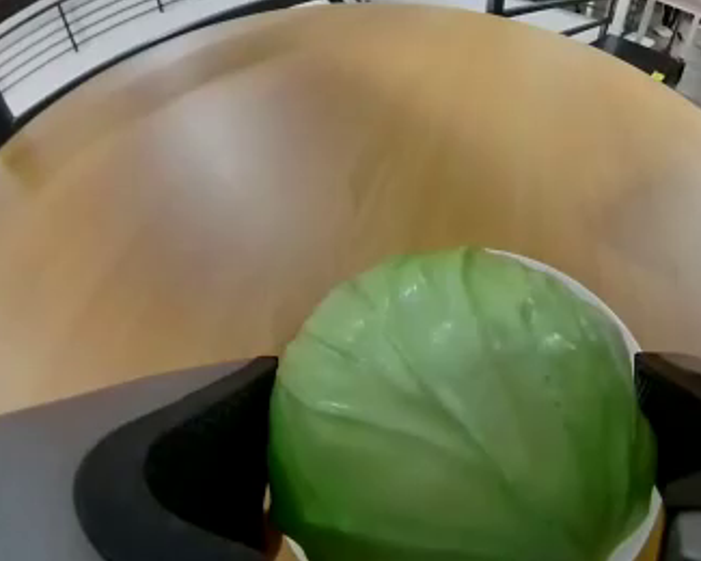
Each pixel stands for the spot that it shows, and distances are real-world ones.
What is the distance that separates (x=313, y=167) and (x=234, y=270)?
86 mm

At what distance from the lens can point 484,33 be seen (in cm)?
31.5

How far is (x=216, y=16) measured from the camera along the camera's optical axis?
513 millimetres

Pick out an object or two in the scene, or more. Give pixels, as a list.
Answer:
- cabbage [462, 439]

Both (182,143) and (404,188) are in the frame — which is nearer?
(404,188)

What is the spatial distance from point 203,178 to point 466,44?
12.54 inches

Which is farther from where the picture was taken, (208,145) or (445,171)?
(208,145)

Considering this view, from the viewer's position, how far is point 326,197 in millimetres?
201

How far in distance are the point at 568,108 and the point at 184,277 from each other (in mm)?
311

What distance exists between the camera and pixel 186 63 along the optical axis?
39.5 cm

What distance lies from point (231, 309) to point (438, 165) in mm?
148

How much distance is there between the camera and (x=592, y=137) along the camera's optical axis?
0.186 metres

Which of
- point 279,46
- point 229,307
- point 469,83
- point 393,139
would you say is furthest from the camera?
point 279,46

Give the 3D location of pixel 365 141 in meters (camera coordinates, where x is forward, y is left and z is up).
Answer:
(0.224, -0.007, 0.099)

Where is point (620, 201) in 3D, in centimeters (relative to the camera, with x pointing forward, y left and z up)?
(15.3, -16.6, 4.3)

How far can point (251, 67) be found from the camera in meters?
0.337

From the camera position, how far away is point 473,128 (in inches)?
8.35

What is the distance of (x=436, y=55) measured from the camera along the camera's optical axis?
0.291 meters
